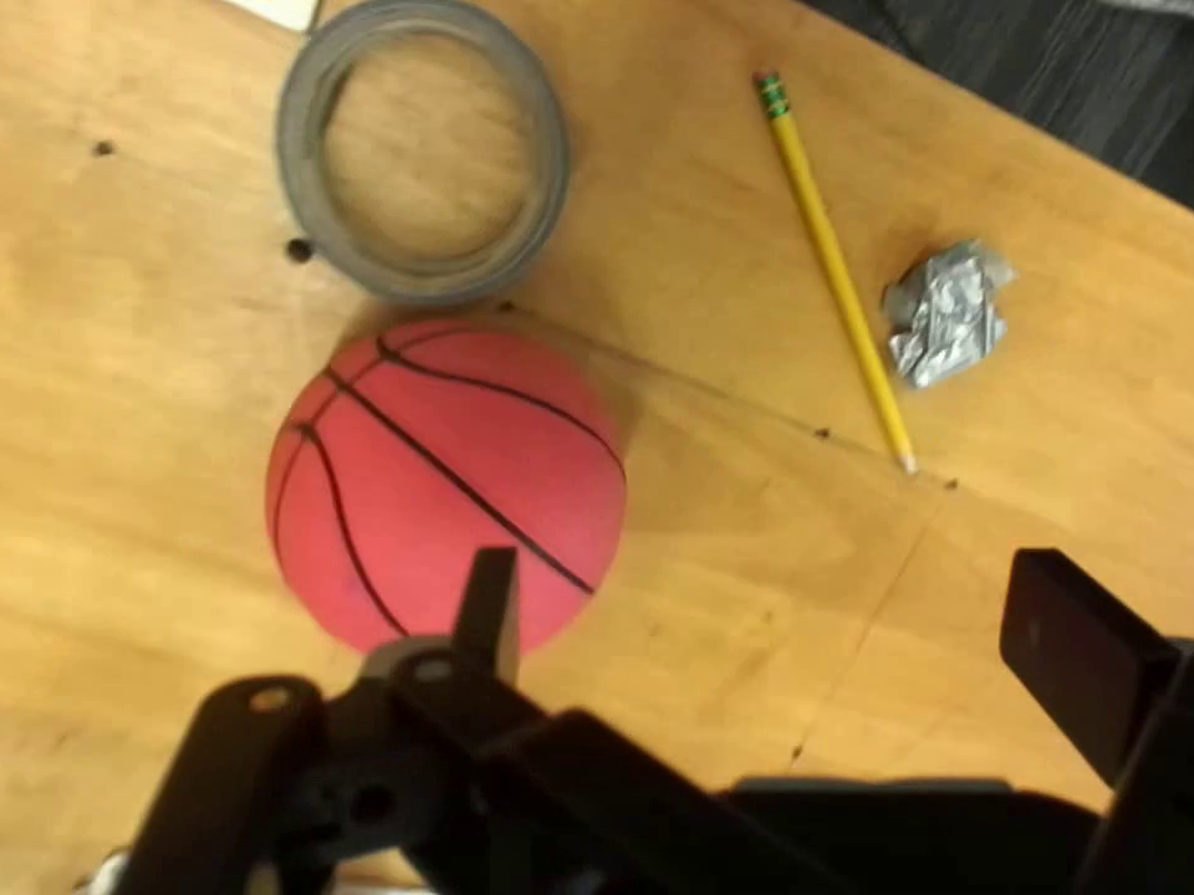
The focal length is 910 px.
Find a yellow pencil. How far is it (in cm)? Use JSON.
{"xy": [838, 267], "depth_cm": 35.8}
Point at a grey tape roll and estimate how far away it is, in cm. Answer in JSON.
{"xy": [301, 162], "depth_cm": 28.0}
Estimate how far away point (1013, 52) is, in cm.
122.6
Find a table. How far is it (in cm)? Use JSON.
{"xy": [81, 497], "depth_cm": 35.4}
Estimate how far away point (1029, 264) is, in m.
0.376
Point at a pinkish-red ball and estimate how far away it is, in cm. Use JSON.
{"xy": [453, 485], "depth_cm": 28.0}
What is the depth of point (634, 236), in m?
0.349
